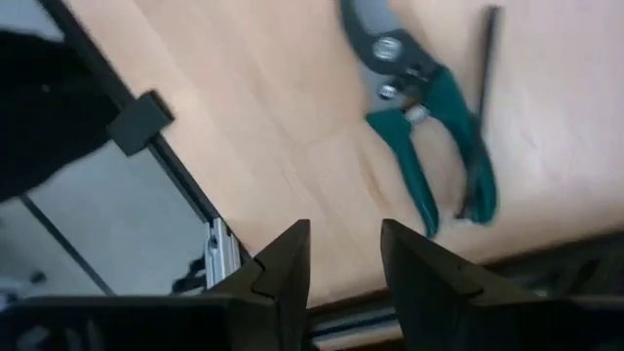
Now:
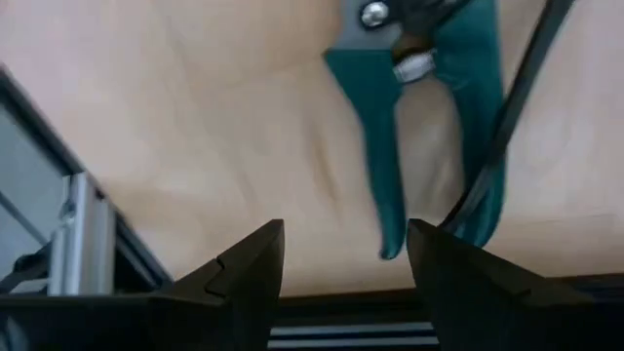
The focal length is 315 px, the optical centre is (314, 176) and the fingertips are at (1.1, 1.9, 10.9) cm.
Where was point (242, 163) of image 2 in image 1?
[321, 191]
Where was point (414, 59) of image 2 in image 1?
[417, 110]
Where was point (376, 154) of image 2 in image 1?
[407, 169]
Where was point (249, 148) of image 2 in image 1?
[325, 181]
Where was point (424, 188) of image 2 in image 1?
[445, 186]
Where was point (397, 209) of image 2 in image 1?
[430, 204]
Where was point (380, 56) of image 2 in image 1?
[396, 111]
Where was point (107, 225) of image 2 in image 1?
[235, 253]
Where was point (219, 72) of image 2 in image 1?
[304, 136]
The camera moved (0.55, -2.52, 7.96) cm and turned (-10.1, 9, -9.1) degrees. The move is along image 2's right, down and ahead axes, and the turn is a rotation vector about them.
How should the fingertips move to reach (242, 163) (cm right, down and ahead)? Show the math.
Same point in image 1: (321, 191)
Lens distortion: small
Without the rotation = (321, 191) rotated by (10.1, -9, 9.1) degrees = (273, 132)
Parallax in x = 273 − 242 = 31 px
Pixels from centre = 273 − 314 = -41 px
Depth = (focal length × move right − pixels from centre × move ahead) ÷ parallax = (315 × 0.55 − (-41) × 7.96) ÷ 31 = (173.25 − (-326.36)) ÷ 31 = 499.61 ÷ 31 = 16.1 cm
Right of the camera = (x − centre x) × depth ÷ focal length = (242 − 314) × 16.1 ÷ 315 = -3.7 cm
Down from the camera = (y − centre y) × depth ÷ focal length = (163 − 176) × 16.1 ÷ 315 = -0.7 cm
Offset = (right, down, depth) − fingertips = (-3.7, -0.7, 16.1) − (1.1, 1.9, 10.9) = (-4.8, -2.6, 5.2) cm
Between the fingers? no
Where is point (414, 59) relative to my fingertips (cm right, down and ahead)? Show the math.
Same point in image 1: (417, 110)
Lens distortion: small
Without the rotation = (417, 110) rotated by (10.1, -9, 9.1) degrees = (382, 67)
Parallax in x = 382 − 414 = -32 px
Pixels from centre = 382 − 314 = 68 px
Depth = (focal length × move right − pixels from centre × move ahead) ÷ parallax = (315 × 0.55 − 68 × 7.96) ÷ (-32) = (173.25 − 541.28) ÷ (-32) = -368.03 ÷ (-32) = 11.5 cm
Right of the camera = (x − centre x) × depth ÷ focal length = (414 − 314) × 11.5 ÷ 315 = 3.7 cm
Down from the camera = (y − centre y) × depth ÷ focal length = (59 − 176) × 11.5 ÷ 315 = -4.3 cm
Offset = (right, down, depth) − fingertips = (3.7, -4.3, 11.5) − (1.1, 1.9, 10.9) = (2.6, -6.2, 0.6) cm
Between the fingers? no
